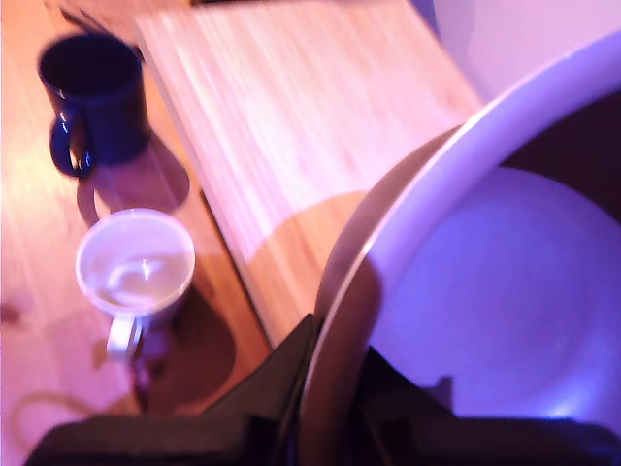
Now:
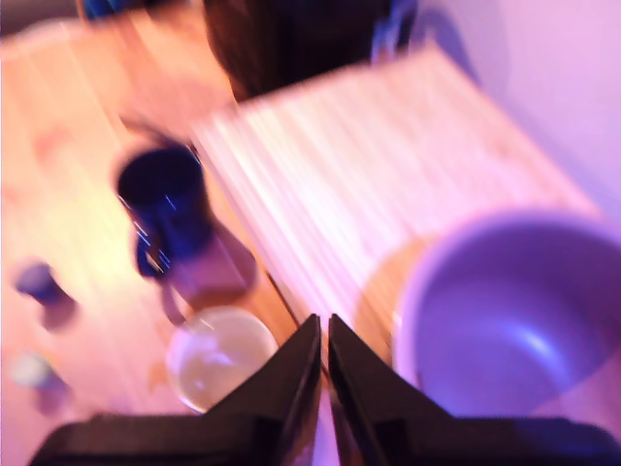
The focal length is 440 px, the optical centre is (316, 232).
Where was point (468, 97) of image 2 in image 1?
[426, 45]
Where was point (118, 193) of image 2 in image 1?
[41, 74]
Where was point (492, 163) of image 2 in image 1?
[438, 111]
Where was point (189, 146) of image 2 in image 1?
[133, 47]
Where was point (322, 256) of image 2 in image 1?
[255, 168]
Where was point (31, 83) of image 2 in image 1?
out of view
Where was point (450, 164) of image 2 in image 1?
[398, 104]
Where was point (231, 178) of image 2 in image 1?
[170, 72]
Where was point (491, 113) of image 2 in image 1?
[446, 64]
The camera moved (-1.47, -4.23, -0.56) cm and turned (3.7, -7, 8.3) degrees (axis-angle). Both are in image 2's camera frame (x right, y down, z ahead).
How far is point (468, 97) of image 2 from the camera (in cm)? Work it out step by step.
Same point in image 1: (426, 45)
Lens distortion: small
Corrected for the turn = (426, 45) rotated by (-3.7, 7, -8.3) degrees = (454, 54)
Parallax in y = 54 - 97 = -43 px
Pixels from centre = 54 - 232 = -178 px
Depth = (focal length * move down - pixels from centre * move ahead) / parallax = (440 * (-4.23) - (-178) * (-0.56)) / (-43) = (-1861.2 - 99.68) / (-43) = -1960.88 / (-43) = 45.6 cm
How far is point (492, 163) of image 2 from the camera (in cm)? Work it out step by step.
Same point in image 1: (438, 111)
Lens distortion: small
Corrected for the turn = (438, 111) rotated by (-3.7, 7, -8.3) degrees = (478, 116)
Parallax in y = 116 - 163 = -47 px
Pixels from centre = 116 - 232 = -116 px
Depth = (focal length * move down - pixels from centre * move ahead) / parallax = (440 * (-4.23) - (-116) * (-0.56)) / (-47) = (-1861.2 - 64.96) / (-47) = -1926.16 / (-47) = 41.0 cm
